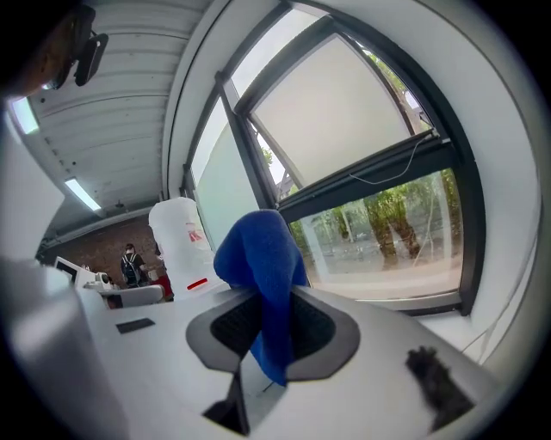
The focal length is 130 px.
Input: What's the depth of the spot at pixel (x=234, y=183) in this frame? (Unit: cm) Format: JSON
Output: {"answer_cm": 112.2}
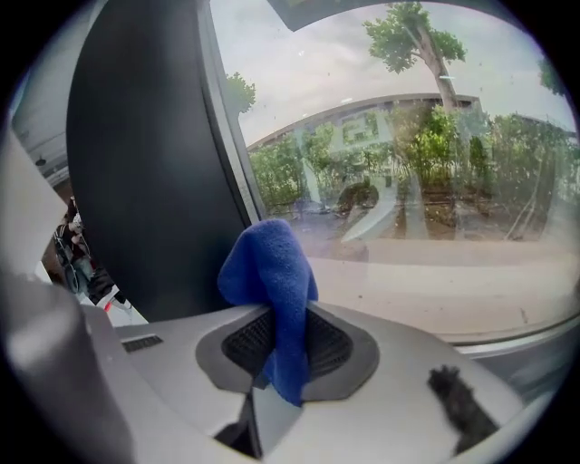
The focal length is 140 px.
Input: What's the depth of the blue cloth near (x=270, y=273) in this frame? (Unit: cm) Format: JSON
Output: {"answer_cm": 9.3}
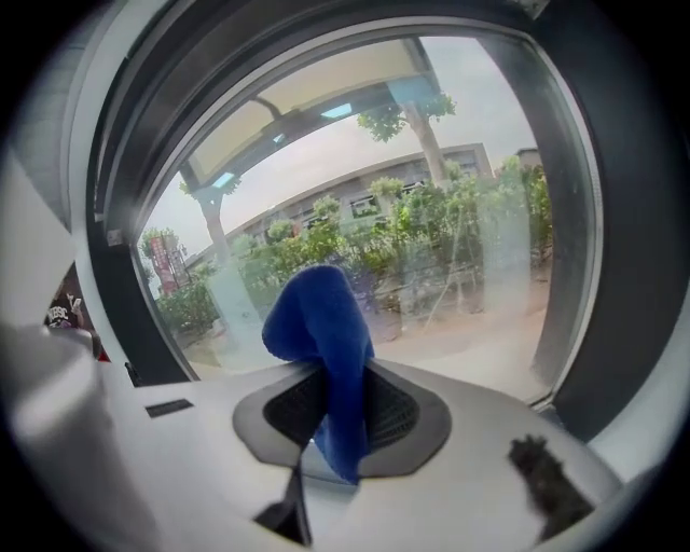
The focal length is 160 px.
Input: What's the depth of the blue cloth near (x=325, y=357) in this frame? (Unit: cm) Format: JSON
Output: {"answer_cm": 9.0}
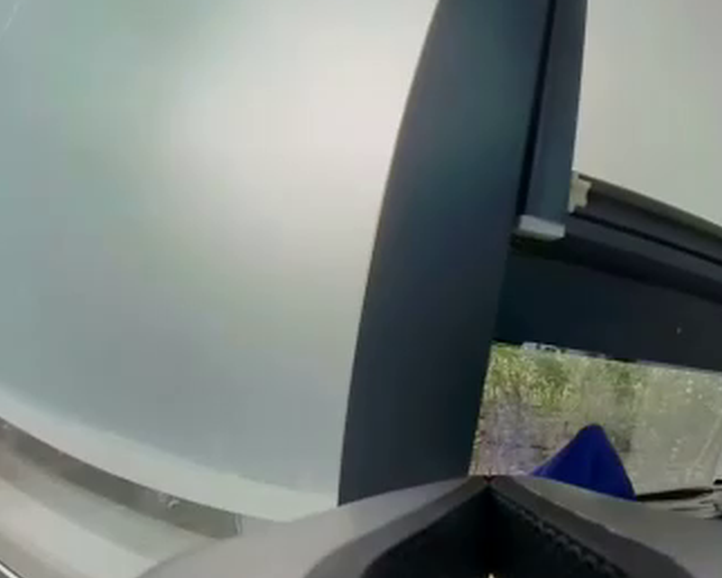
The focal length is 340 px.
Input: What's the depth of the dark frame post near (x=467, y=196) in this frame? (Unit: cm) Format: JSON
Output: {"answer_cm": 18.3}
